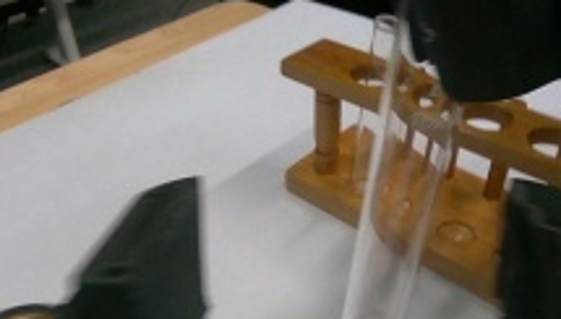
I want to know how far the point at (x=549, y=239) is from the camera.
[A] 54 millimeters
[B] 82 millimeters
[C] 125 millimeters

[B] 82 millimeters

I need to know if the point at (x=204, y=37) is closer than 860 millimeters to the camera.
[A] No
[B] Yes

[B] Yes

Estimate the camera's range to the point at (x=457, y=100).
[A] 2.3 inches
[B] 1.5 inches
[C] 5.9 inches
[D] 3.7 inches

[D] 3.7 inches

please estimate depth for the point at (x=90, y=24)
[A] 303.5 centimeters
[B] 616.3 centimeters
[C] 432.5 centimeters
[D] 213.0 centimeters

[D] 213.0 centimeters

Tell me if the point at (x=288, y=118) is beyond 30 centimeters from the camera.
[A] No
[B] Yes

[B] Yes

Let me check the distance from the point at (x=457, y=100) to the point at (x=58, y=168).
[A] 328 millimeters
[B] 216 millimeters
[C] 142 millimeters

[A] 328 millimeters

